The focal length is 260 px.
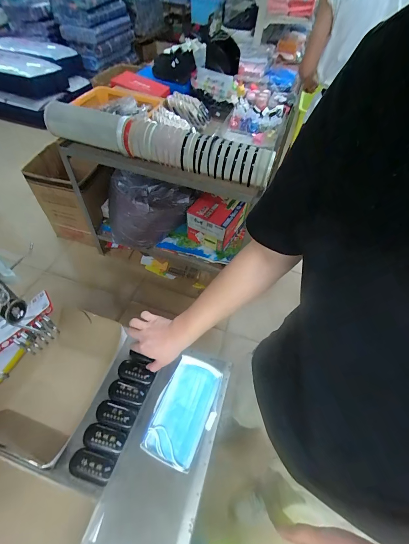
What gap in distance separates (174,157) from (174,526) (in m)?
1.158

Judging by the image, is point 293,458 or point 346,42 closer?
point 293,458

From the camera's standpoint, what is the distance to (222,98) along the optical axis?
63.19 inches

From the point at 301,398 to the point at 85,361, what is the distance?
1.543ft

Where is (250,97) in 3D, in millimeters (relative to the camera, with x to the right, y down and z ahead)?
(298, -1124, 1650)

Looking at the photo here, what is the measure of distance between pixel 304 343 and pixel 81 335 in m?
0.524

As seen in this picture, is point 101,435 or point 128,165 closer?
point 101,435

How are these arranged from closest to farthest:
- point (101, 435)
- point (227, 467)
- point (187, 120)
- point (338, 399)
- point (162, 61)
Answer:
point (338, 399) < point (101, 435) < point (227, 467) < point (187, 120) < point (162, 61)

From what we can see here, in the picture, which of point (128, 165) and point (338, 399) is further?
point (128, 165)

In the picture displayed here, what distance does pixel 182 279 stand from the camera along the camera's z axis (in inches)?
64.93

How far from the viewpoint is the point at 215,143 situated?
100.9 cm

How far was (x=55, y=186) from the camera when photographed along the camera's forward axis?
141.7 centimetres

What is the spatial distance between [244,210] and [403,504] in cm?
147.4

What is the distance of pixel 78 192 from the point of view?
1.458m

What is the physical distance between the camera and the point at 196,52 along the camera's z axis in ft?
6.013

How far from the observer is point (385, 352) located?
1.338 feet

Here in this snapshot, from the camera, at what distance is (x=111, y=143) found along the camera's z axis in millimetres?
1114

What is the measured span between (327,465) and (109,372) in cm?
44.4

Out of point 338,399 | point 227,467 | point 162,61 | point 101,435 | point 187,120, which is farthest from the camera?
point 162,61

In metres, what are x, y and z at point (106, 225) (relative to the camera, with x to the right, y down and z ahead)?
(-0.608, -0.286, 1.588)

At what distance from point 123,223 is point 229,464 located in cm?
129.3

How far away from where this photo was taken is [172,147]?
1053mm

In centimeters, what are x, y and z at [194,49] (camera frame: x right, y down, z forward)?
(-7.3, -159.0, 183.2)
